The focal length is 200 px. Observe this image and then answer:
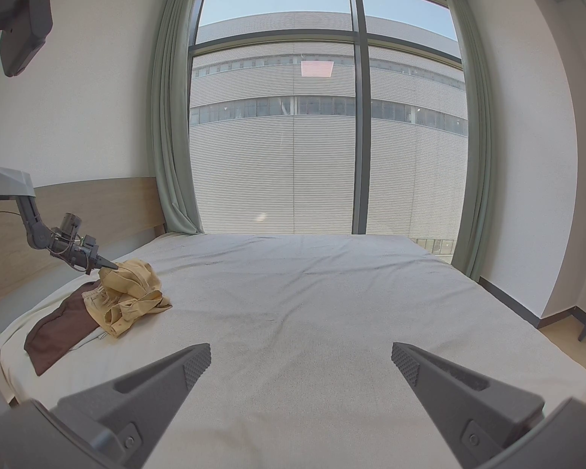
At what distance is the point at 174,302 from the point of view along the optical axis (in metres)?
0.583

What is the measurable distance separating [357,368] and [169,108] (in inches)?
74.34

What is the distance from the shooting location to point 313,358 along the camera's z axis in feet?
1.236

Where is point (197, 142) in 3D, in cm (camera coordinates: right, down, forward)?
(-78.0, -75.5, 143.6)

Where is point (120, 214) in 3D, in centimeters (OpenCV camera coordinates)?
(-113.5, -14.5, 103.7)

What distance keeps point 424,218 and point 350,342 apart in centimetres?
142.7

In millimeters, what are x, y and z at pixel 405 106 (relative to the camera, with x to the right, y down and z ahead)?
(871, -1013, 1237)

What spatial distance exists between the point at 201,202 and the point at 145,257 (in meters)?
0.715

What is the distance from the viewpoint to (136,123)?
1.152 meters

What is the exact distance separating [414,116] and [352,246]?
117.8 centimetres

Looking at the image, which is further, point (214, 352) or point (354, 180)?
point (354, 180)

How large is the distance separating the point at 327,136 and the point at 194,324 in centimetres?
149.0

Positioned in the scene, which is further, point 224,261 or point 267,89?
point 267,89

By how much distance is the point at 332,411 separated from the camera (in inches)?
10.06

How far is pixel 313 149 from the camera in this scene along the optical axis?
145.6 cm

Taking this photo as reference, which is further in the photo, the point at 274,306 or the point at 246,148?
the point at 246,148

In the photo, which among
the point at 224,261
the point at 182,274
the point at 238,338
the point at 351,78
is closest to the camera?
the point at 238,338

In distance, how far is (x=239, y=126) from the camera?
1415mm

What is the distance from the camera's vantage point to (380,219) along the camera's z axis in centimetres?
144.6

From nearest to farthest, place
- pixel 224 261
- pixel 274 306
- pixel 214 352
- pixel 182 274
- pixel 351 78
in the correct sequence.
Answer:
pixel 214 352, pixel 274 306, pixel 182 274, pixel 224 261, pixel 351 78

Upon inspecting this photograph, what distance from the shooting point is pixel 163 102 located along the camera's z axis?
1.177m

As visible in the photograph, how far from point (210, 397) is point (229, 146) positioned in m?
1.581

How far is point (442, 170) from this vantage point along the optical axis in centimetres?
130.8
